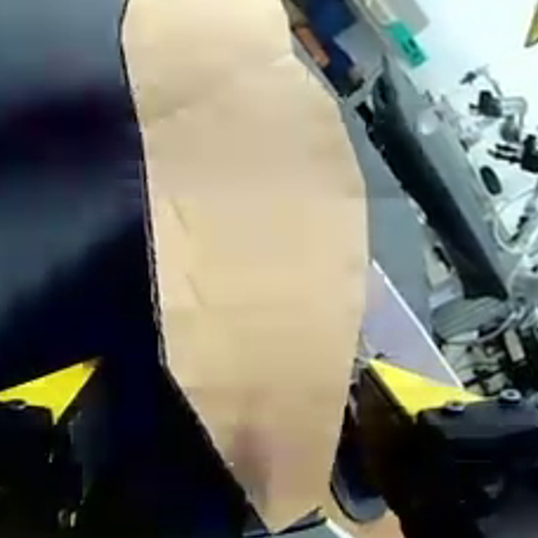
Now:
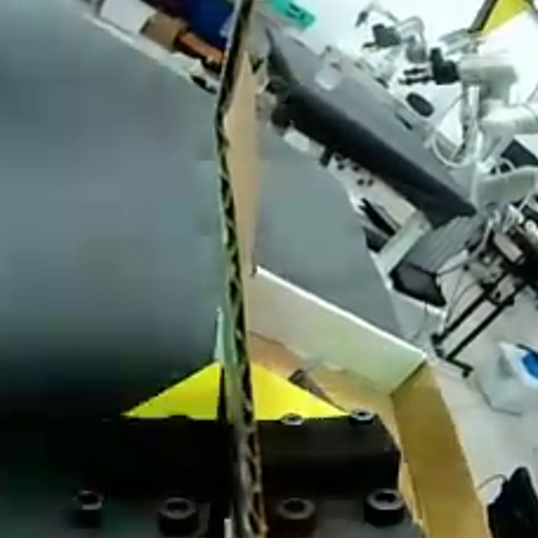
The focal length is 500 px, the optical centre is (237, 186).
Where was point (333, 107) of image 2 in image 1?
[423, 152]
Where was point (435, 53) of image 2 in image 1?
[530, 139]
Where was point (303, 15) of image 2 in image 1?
[417, 53]
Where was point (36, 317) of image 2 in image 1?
hidden
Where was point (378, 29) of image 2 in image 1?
[484, 96]
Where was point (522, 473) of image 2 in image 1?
out of view
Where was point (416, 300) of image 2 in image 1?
hidden
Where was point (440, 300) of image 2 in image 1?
hidden
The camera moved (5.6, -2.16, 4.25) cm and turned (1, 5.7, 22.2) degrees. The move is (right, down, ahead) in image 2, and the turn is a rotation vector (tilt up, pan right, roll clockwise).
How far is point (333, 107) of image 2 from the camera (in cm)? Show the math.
Match in image 1: (423, 152)
Lens distortion: too large to triangulate
Estimated depth ≈ 130.8 cm
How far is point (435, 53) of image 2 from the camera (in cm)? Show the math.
Match in image 1: (530, 139)
Lens distortion: too large to triangulate
Estimated depth ≈ 140.7 cm
